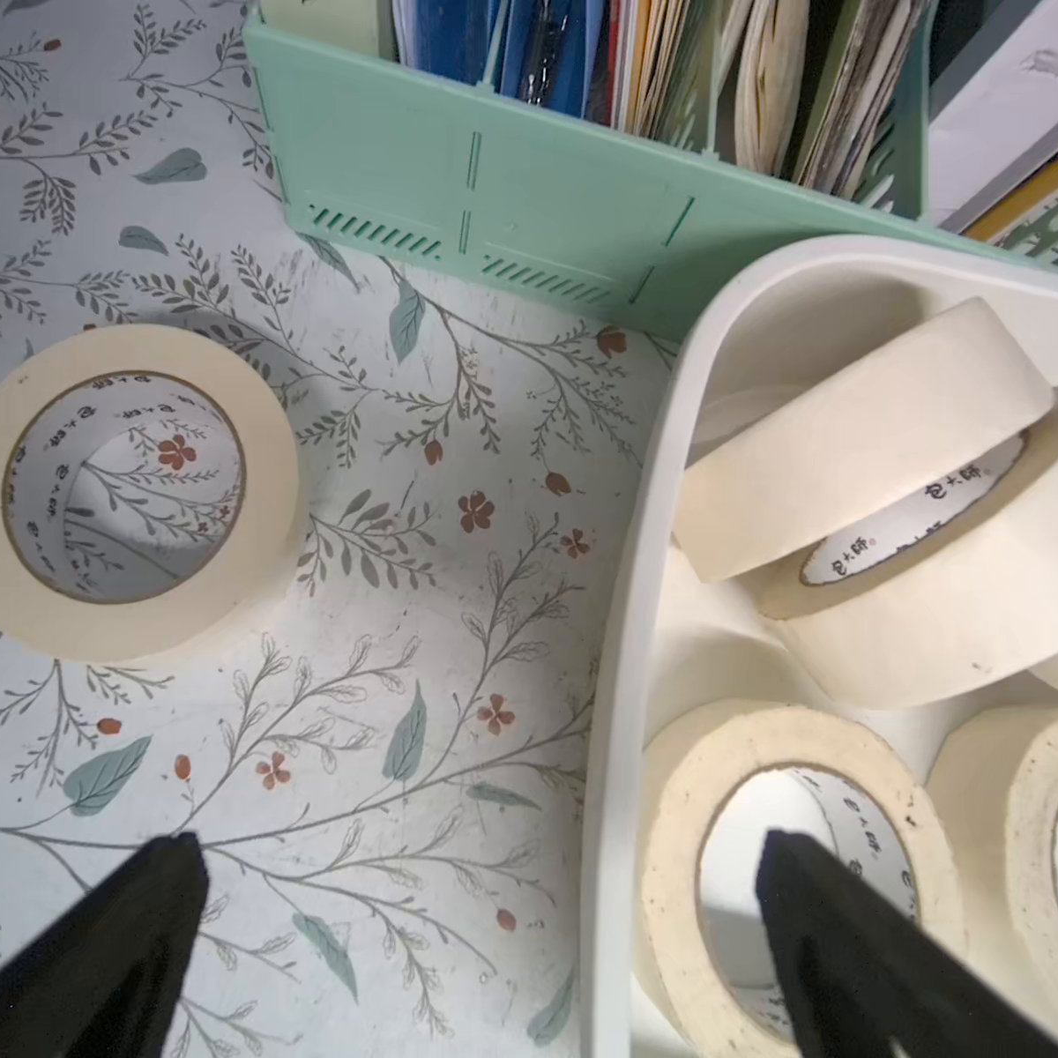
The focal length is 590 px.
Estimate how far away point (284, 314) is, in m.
0.268
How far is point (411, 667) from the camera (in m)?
0.238
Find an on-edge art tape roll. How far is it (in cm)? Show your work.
Position in the image: (946, 391)
Edge pixels: (818, 384), (886, 504)
Apparent size = √((886 - 818)² + (504 - 384)²) = 138 px
Actual size ≈ 3.5 cm
Distance = focal length × actual size / apparent size = 590 × 3.5 / 138 = 15.0 cm
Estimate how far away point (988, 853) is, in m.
0.210
